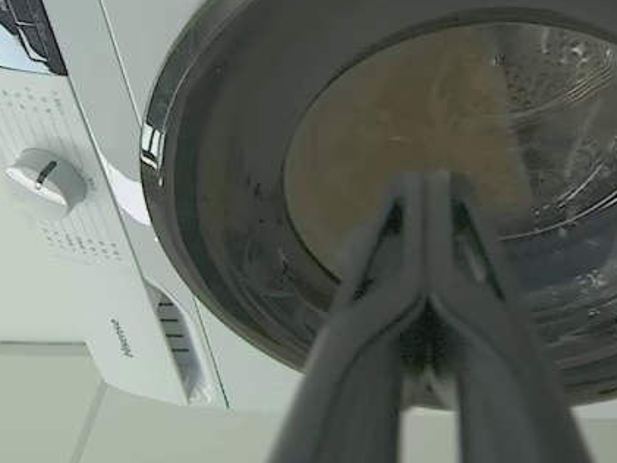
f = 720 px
Seen from the camera, the spot at pixel (44,311) lies at a depth of 1675 mm.
The distance between the lens and the spot at pixel (254,350) is 677 mm.
From the spot at pixel (254,350) to the spot at pixel (8,365) it is 1266 mm.
Of the spot at pixel (372,35) and the spot at pixel (182,157), the camera is farther from the spot at pixel (182,157).
From the camera's viewpoint, the closer of the spot at pixel (129,59) and the spot at pixel (8,365) is the spot at pixel (129,59).
